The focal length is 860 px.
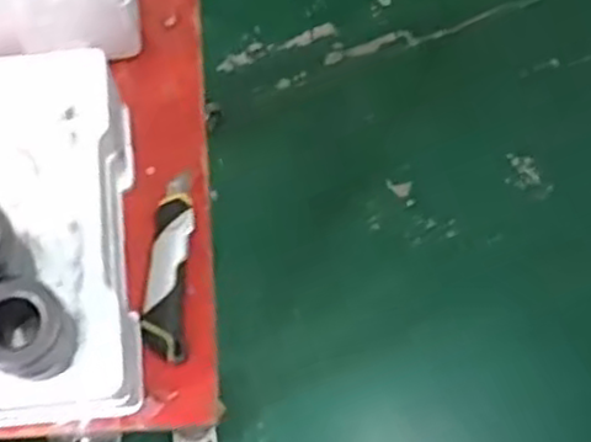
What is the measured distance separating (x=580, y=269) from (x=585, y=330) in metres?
0.104

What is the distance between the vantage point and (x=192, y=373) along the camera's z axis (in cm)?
73.4

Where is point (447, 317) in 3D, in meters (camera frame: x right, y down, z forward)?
(0.250, 0.159, 1.457)

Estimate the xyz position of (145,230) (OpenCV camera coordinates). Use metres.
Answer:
(-0.135, 0.009, 0.763)

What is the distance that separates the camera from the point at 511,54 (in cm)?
152.8

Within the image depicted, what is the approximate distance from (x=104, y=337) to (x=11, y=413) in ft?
0.451

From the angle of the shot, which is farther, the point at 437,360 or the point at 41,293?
the point at 437,360

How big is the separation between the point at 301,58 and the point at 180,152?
2.772 feet

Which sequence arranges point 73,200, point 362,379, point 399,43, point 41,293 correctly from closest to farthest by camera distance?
point 41,293
point 73,200
point 362,379
point 399,43

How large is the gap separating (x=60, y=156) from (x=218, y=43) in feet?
3.125

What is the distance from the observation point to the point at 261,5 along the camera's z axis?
1.585 metres

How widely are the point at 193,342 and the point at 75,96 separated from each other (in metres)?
0.233

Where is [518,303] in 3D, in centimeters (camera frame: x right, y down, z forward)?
(36.5, 13.5, 145.1)

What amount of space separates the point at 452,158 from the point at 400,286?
23.8 centimetres

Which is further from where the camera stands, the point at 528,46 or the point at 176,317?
the point at 528,46

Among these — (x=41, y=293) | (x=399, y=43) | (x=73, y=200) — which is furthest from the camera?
(x=399, y=43)

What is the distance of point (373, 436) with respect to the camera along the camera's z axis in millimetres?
1399

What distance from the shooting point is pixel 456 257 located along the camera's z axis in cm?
148.1

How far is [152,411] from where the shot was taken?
716mm

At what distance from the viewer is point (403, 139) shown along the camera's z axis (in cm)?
150.2

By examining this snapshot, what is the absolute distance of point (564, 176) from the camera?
1497 mm

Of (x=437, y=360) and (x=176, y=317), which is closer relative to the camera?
(x=176, y=317)

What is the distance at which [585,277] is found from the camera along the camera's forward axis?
4.752ft
